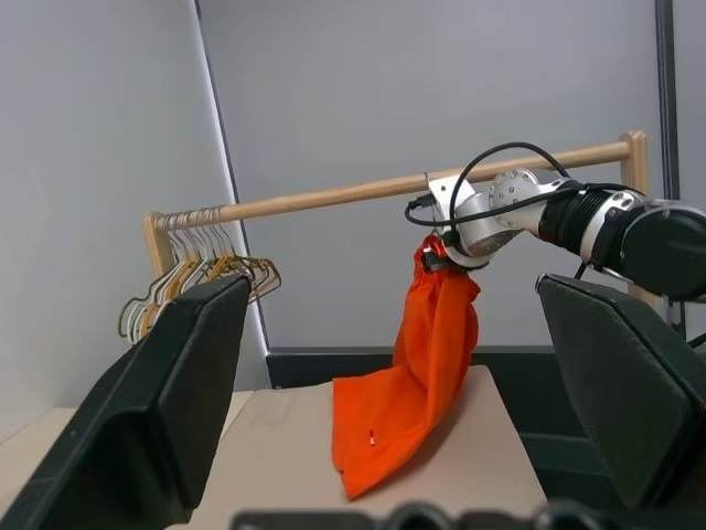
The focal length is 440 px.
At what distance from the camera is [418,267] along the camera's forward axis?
0.57 m

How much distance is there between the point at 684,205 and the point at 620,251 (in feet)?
0.17

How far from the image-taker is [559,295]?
0.10 metres

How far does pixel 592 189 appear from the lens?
360mm

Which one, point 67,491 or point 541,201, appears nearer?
point 67,491

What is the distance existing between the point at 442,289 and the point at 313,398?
0.32 meters

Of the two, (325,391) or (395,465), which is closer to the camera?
(395,465)

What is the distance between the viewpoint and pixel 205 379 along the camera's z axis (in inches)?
2.93

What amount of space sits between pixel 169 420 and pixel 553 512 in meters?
0.05

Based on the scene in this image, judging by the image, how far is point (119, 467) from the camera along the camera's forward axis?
0.202ft

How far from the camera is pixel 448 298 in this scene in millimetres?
527

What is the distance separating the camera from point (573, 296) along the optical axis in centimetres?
9.2

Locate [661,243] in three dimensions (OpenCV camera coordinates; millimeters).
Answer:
(216, -16, 298)

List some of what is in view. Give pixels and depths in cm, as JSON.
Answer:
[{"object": "wooden rack rail", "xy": [331, 200], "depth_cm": 70.2}, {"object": "shorts", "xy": [414, 388], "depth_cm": 64.8}]

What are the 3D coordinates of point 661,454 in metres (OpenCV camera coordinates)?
(0.047, 0.028, 0.064)

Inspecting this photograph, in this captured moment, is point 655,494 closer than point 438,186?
Yes

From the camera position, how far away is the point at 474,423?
55.7cm

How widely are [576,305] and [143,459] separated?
3.33 inches
